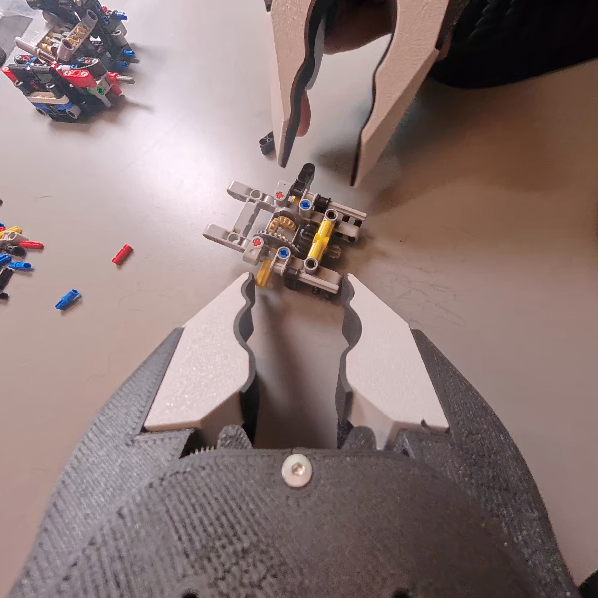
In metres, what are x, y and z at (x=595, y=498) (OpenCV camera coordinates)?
(0.133, 0.090, 0.113)

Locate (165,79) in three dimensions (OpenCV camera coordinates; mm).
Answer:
(-123, -202, 231)

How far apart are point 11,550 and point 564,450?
0.920 ft

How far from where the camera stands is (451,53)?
0.184 m

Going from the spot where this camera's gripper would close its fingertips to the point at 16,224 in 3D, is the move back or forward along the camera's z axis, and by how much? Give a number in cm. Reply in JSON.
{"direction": "forward", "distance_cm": 4.3}

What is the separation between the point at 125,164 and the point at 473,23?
0.935 feet

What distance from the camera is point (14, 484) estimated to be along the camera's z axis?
0.455 feet

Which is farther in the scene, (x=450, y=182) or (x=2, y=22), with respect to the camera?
(x=2, y=22)

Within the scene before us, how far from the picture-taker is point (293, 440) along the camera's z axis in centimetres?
13.2

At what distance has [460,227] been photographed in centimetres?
15.9

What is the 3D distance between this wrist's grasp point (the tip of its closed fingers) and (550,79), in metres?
0.241

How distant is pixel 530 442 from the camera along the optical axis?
4.78 inches

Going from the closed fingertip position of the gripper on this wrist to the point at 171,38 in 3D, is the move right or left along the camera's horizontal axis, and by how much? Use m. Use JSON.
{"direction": "left", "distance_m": 0.127}

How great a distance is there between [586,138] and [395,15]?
0.161 m

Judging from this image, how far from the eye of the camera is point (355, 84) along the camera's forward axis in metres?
0.206

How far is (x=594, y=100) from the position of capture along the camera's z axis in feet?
0.579

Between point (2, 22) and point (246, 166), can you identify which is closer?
point (246, 166)

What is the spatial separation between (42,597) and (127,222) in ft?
0.659

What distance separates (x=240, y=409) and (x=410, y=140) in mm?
209

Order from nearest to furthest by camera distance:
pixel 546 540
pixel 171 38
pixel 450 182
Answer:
pixel 546 540 → pixel 450 182 → pixel 171 38

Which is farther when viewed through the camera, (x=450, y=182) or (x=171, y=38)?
(x=171, y=38)

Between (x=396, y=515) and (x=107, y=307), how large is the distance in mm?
192

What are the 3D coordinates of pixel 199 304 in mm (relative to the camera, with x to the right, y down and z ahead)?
(-64, 3, 161)

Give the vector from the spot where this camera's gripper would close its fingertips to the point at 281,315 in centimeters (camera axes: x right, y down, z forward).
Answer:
(-1.1, 2.5, 0.1)

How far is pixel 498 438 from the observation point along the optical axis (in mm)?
60

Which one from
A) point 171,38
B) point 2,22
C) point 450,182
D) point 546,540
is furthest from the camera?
point 2,22

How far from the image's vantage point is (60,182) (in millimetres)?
205
